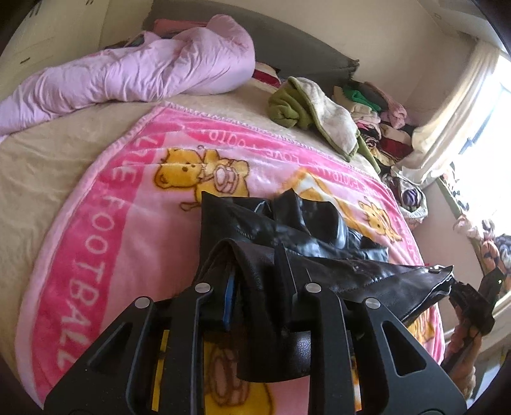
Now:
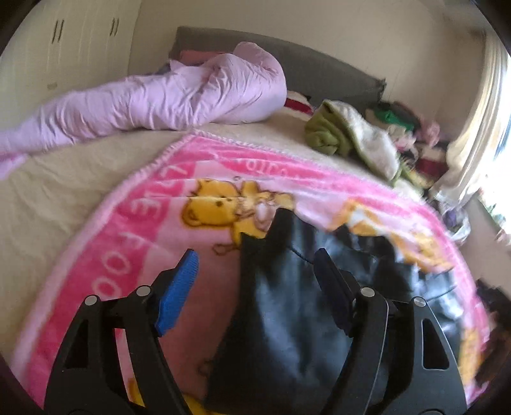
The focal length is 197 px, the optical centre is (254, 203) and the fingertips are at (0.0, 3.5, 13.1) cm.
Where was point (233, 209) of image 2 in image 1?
[196, 173]
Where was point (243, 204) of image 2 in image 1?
[205, 169]
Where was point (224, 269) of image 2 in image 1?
[190, 222]
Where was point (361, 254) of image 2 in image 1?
[306, 219]
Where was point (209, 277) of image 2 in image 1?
[178, 229]
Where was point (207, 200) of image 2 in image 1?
[175, 166]
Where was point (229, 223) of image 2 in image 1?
[193, 185]
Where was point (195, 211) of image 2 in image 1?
[165, 175]
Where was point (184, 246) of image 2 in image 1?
[157, 205]
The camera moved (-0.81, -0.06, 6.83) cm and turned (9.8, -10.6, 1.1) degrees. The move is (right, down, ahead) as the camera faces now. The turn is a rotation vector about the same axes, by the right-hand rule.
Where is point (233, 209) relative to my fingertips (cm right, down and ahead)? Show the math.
Same point in image 1: (196, 173)
Lens distortion: small
Without the rotation = (196, 173) rotated by (-9.8, 10.6, -1.1) degrees = (234, 208)
Shift in x = 234 − 233 = 1 px, too small to triangulate
Depth ≈ 33.0 cm
Right of the camera = (x − centre x) × depth / focal length = (233 − 254) × 33.0 / 197 = -3.5 cm
Down from the camera = (y − centre y) × depth / focal length = (209 − 203) × 33.0 / 197 = 1.0 cm
From the fingertips = (right, down, depth) − fingertips = (-3.5, 1.0, 33.0) − (0.0, 3.5, 13.1) = (-3.5, -2.5, 19.9) cm
Between the fingers? no
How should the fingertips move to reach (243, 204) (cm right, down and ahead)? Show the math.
Same point in image 1: (205, 169)
Lens distortion: small
Without the rotation = (205, 169) rotated by (-9.8, 10.6, -1.1) degrees = (243, 204)
Shift in x = 243 − 243 = 0 px, too small to triangulate
Depth ≈ 35.1 cm
Right of the camera = (x − centre x) × depth / focal length = (243 − 254) × 35.1 / 197 = -2.0 cm
Down from the camera = (y − centre y) × depth / focal length = (204 − 203) × 35.1 / 197 = 0.2 cm
From the fingertips = (right, down, depth) − fingertips = (-2.0, 0.2, 35.1) − (0.0, 3.5, 13.1) = (-2.0, -3.3, 22.0) cm
Between the fingers? no
